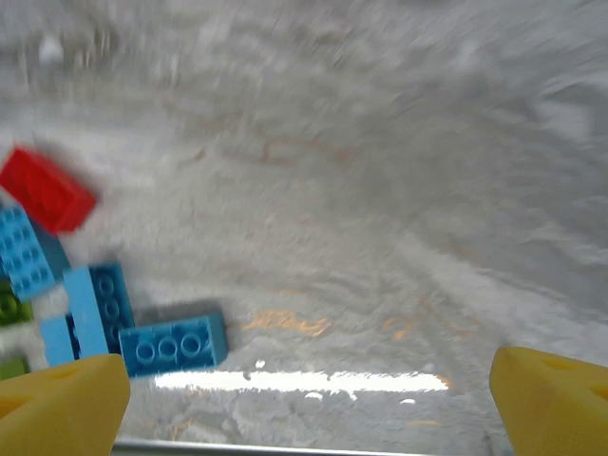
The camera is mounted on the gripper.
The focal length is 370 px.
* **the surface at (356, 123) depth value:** 9 in
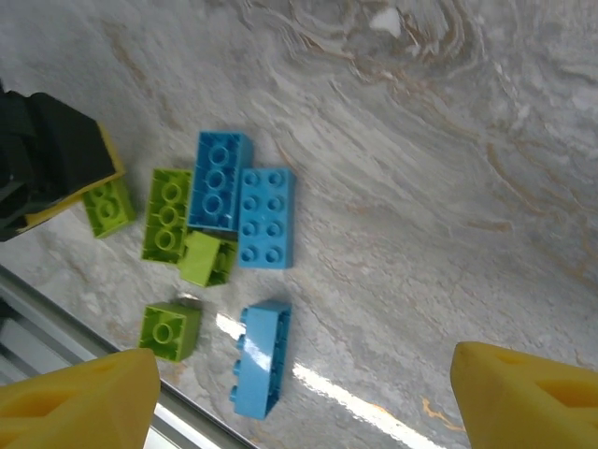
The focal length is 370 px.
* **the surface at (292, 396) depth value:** 9 in
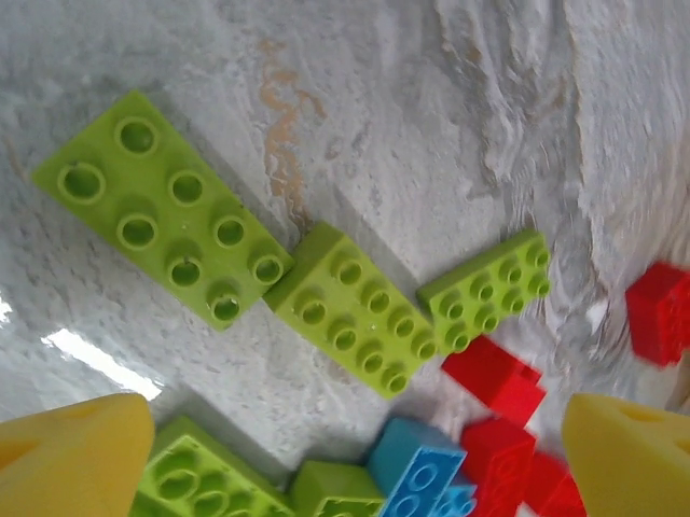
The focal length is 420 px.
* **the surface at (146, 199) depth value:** 4 in
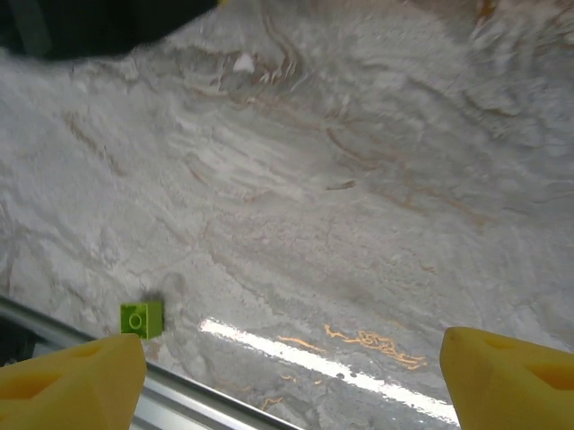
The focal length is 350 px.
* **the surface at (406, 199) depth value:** 10 in
